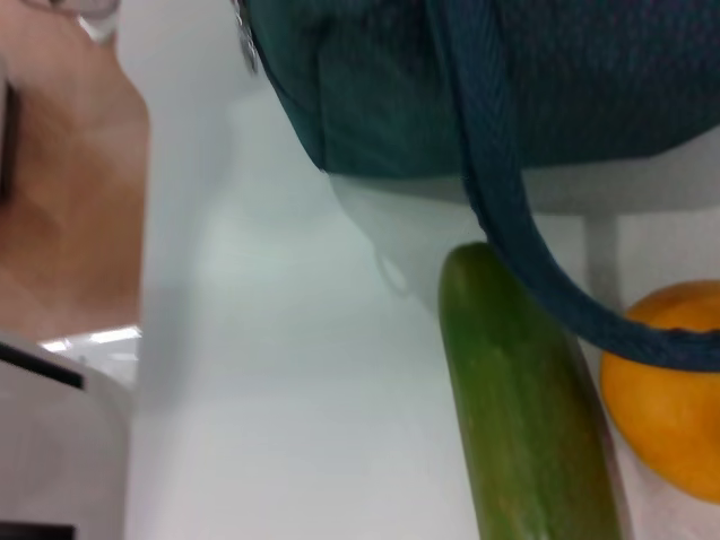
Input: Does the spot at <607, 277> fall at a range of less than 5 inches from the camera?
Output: nope
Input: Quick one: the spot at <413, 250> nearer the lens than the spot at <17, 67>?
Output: yep
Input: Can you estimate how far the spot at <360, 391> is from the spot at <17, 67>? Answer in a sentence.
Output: They're about 53.9 inches apart.
